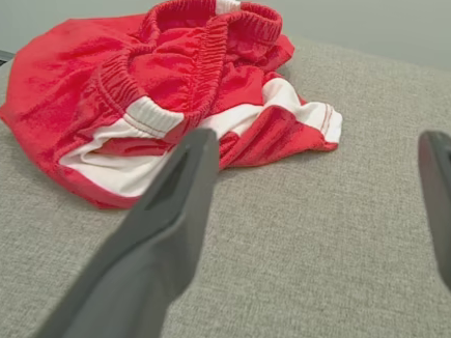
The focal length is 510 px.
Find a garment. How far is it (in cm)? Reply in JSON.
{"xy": [123, 80], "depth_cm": 24.1}
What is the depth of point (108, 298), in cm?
6.9
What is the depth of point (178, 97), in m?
0.283
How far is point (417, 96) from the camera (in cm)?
39.8
